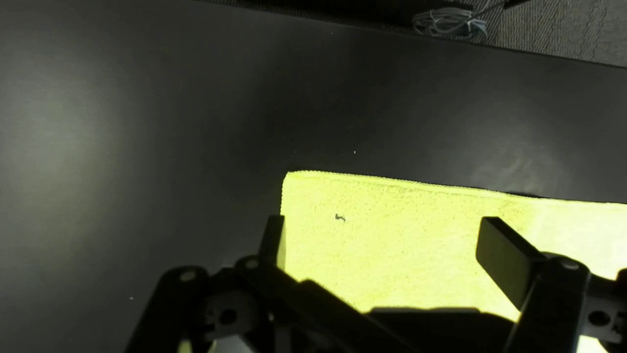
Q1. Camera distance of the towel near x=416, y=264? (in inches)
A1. That's 11.6 in.

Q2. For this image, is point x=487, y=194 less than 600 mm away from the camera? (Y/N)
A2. Y.

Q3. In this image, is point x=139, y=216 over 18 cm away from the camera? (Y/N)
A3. Y.

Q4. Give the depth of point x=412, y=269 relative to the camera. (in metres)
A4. Looks like 0.296 m.

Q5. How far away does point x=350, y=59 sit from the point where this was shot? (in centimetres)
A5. About 25.7 cm from the camera.

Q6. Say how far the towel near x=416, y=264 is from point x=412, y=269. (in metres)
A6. It's about 0.005 m.

